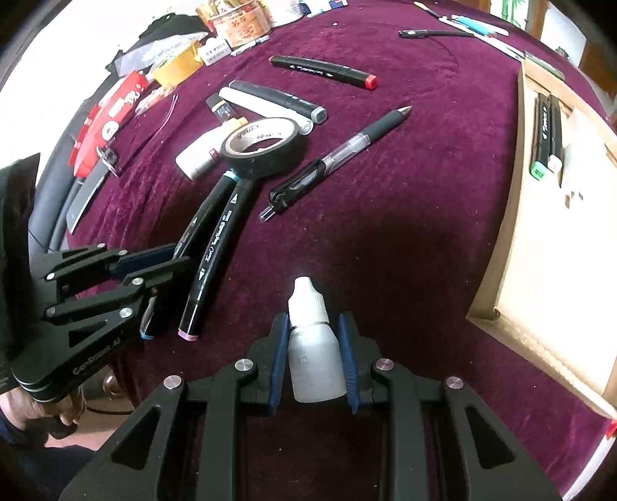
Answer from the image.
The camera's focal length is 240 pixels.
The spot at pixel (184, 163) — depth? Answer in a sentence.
That's 16.6 centimeters.
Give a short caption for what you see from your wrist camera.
Gripper over a cluttered purple tabletop
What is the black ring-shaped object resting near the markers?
A roll of tape
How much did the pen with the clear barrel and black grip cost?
I can't tell the pen's price from the photo.
